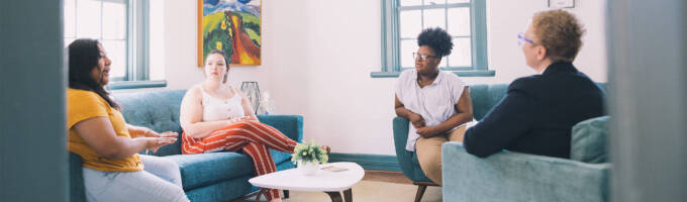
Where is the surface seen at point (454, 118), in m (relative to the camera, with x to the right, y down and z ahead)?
(0.74, 0.12, 3.26)

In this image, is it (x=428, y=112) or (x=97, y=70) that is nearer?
(x=97, y=70)

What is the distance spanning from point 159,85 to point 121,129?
1804mm

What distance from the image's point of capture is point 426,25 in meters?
4.73

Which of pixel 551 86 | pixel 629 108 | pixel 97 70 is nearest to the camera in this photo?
pixel 629 108

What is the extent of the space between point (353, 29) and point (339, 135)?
1080mm

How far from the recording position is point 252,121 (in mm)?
3330

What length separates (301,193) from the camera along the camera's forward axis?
3.80 metres

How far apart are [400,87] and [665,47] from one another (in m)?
3.19

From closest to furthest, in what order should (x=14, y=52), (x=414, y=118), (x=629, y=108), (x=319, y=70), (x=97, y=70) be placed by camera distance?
(x=629, y=108) < (x=14, y=52) < (x=97, y=70) < (x=414, y=118) < (x=319, y=70)

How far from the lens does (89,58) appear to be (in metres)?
2.05

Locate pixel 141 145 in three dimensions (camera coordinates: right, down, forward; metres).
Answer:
(-0.88, 0.20, 2.13)

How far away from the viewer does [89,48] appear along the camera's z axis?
205cm

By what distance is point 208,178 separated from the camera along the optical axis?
116 inches

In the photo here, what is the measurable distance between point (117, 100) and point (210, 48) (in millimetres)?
1283

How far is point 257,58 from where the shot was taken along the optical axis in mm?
4887

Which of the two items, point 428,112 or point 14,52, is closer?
point 14,52

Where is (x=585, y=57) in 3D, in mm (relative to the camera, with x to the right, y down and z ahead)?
(2014, -366, 4051)

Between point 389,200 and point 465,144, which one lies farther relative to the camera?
point 389,200

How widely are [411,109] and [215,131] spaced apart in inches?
53.6

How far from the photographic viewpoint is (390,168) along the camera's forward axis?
4734mm

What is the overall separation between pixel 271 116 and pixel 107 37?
1375 millimetres

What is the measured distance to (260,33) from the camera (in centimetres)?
491
